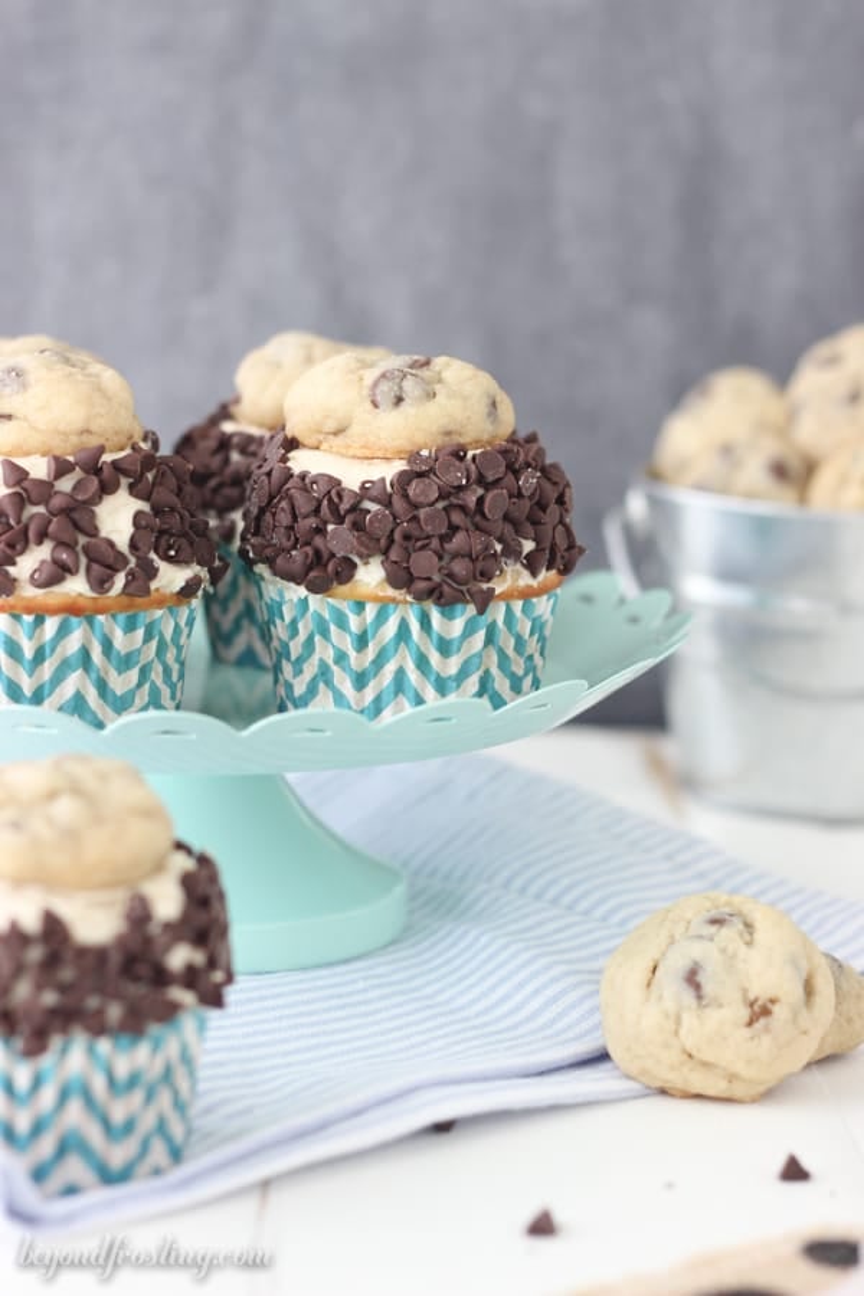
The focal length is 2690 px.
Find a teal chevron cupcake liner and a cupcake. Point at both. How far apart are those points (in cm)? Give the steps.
Teal chevron cupcake liner: at (399, 651), depth ~ 63.8 cm
Cupcake: at (405, 537), depth ~ 62.0 cm
Offset in the image plane ~ 2.6 cm
Depth offset = 63.8 - 62.0 = 1.8 cm
Straight-line distance = sqrt(offset in the image plane**2 + depth offset**2) = sqrt(2.6**2 + 1.8**2) = 3.2 cm
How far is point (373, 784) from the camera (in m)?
0.784
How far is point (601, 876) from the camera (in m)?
0.714
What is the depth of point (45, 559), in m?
0.605
